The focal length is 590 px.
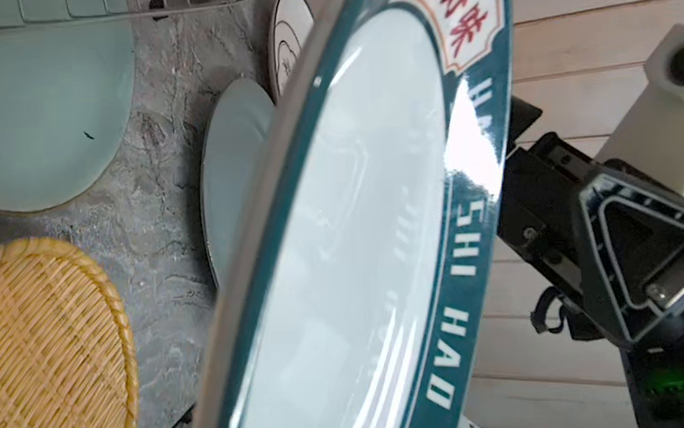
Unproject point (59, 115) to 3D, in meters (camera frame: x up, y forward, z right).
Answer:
(0.052, 0.312, -0.165)

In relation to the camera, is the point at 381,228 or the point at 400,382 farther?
the point at 400,382

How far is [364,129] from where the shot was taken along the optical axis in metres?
0.16

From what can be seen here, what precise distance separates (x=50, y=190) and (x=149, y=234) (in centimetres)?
12.8

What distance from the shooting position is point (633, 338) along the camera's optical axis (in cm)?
31.4

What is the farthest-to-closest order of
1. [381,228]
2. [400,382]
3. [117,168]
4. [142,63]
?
[142,63] → [117,168] → [400,382] → [381,228]

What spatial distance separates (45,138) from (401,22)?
232 millimetres

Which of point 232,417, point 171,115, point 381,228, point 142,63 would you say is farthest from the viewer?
point 171,115

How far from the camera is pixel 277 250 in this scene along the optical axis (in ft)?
0.25

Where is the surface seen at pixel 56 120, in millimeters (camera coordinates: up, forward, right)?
(49, 310, -165)

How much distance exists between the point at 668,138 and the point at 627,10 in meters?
0.48

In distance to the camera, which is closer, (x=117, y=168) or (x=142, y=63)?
(x=117, y=168)

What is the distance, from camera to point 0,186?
26.3 centimetres

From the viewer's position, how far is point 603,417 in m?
0.87

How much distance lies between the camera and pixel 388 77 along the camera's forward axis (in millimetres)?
166

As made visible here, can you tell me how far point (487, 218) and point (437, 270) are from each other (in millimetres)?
27

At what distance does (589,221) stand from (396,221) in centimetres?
12.2

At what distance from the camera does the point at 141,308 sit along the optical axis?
407mm

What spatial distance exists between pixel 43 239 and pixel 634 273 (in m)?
0.28

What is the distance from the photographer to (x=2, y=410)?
27.4 cm

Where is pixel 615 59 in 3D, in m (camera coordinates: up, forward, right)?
(0.178, 0.783, 0.309)

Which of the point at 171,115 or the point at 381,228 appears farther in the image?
the point at 171,115

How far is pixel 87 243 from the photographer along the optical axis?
1.155 ft
